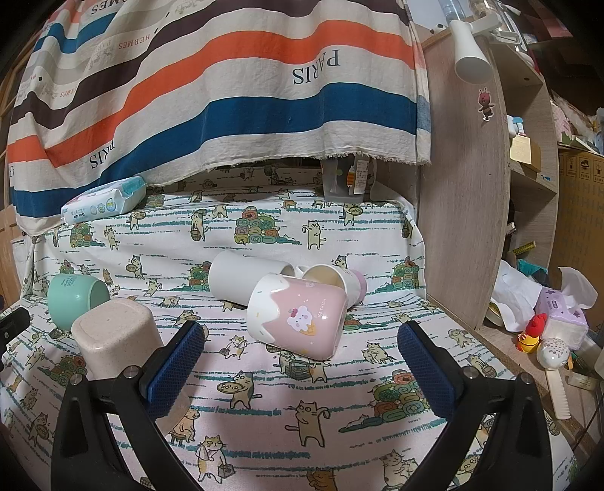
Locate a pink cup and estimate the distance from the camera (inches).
(298,315), 8.5 inches
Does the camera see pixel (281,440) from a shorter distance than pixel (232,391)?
Yes.
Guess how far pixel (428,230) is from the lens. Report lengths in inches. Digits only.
15.1
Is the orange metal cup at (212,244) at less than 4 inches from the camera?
Orange metal cup not visible.
